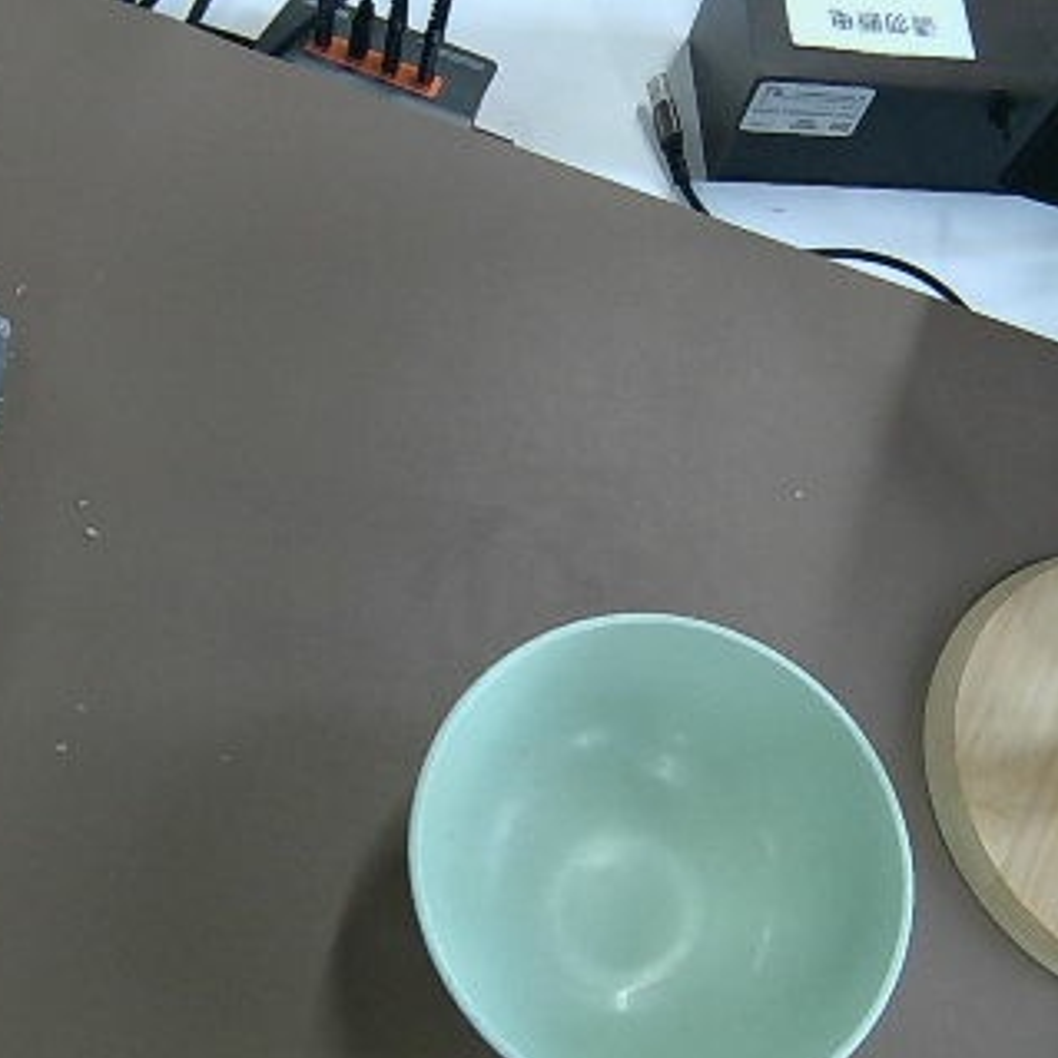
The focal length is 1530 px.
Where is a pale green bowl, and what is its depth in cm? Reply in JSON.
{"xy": [655, 830], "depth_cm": 44.5}
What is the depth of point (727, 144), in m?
0.655
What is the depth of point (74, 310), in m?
0.490
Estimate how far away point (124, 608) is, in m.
0.457
